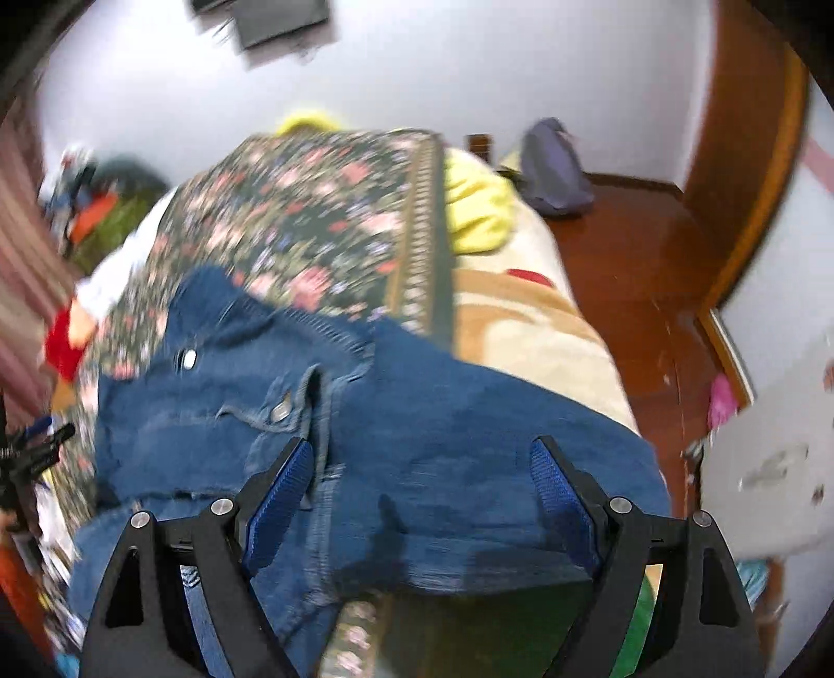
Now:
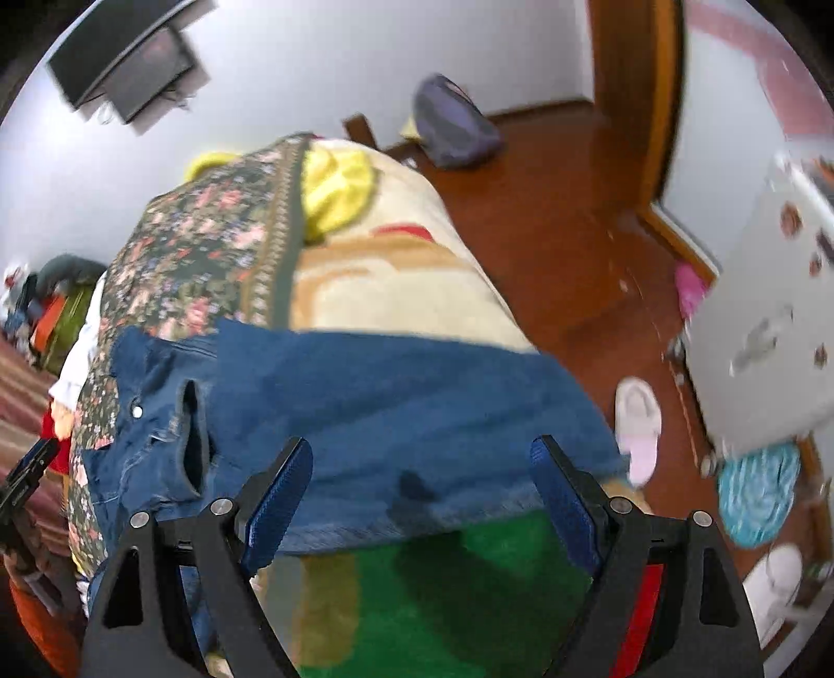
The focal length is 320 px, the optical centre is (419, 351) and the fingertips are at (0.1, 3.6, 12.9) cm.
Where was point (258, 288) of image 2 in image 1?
[413, 292]
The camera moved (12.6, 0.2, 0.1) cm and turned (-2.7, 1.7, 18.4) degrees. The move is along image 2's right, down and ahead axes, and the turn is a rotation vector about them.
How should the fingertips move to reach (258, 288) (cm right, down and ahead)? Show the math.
Match in image 1: (413, 292)
Lens distortion: too large to triangulate
Estimated depth ≈ 28.9 cm
Right of the camera ≈ -16.3 cm
Down from the camera ≈ -6.4 cm
Offset = (right, down, depth) - fingertips = (-16.3, -6.4, 28.9) - (0.1, 3.6, 12.9) = (-16.4, -10.0, 16.0) cm
Between the fingers? no
